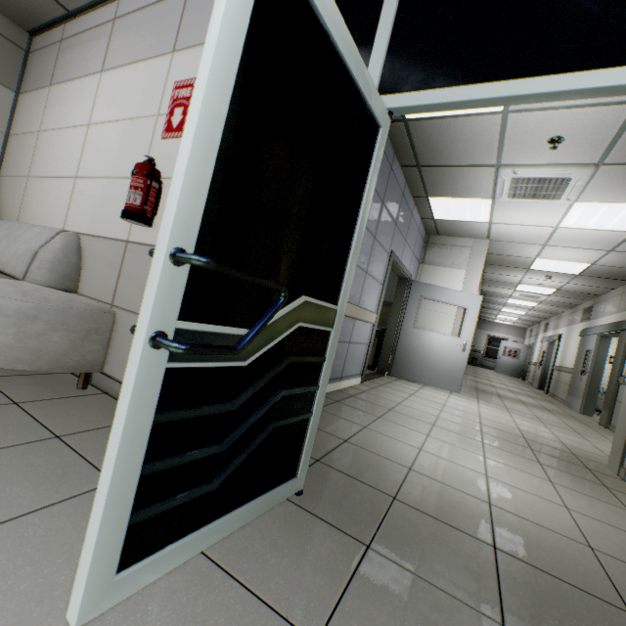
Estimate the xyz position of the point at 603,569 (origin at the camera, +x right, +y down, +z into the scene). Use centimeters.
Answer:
(145, 128, 156)

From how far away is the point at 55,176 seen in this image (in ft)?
10.0

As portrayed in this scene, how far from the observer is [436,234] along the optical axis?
7059 mm

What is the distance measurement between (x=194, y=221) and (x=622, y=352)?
29.5ft

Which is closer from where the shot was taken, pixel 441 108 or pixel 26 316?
pixel 441 108

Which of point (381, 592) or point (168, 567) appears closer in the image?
point (168, 567)

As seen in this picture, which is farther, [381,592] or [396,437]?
[396,437]

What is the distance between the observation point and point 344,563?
1198mm

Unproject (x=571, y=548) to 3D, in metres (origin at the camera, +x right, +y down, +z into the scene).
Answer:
(1.39, 1.27, 1.69)

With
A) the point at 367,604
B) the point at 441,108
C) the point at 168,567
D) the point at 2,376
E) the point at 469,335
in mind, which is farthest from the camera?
the point at 469,335

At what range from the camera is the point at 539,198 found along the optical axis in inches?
174

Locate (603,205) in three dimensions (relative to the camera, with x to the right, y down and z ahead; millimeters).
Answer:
(4017, -1478, 4320)

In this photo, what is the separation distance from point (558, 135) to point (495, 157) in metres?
0.69

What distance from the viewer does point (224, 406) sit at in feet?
3.43

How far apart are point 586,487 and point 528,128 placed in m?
3.46

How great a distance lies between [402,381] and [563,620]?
514 centimetres

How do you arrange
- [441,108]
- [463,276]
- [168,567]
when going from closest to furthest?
[168,567]
[441,108]
[463,276]

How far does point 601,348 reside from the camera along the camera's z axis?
8.10m

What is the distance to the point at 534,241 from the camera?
610 centimetres

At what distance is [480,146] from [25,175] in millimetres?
5103

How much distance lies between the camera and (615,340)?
1028 centimetres

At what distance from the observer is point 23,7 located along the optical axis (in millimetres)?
3242

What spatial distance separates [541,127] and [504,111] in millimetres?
443
